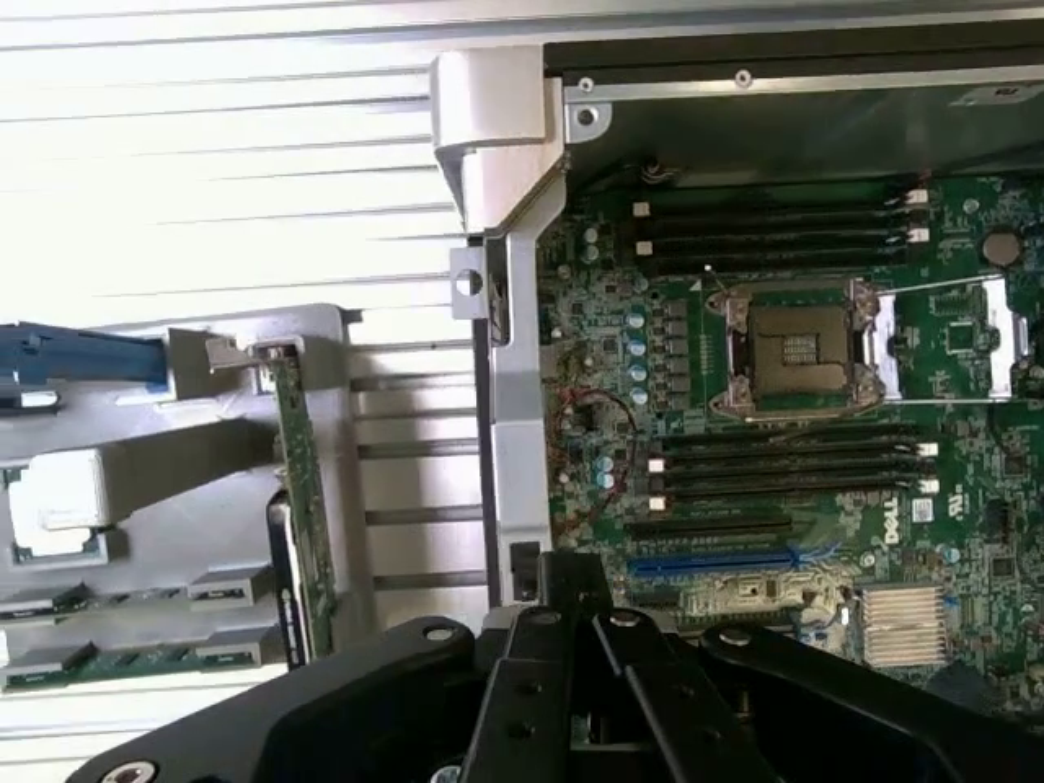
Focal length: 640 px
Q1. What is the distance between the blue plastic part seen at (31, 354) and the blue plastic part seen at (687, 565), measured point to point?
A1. about 32 cm

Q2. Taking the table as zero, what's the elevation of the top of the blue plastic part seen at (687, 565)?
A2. about 3 cm

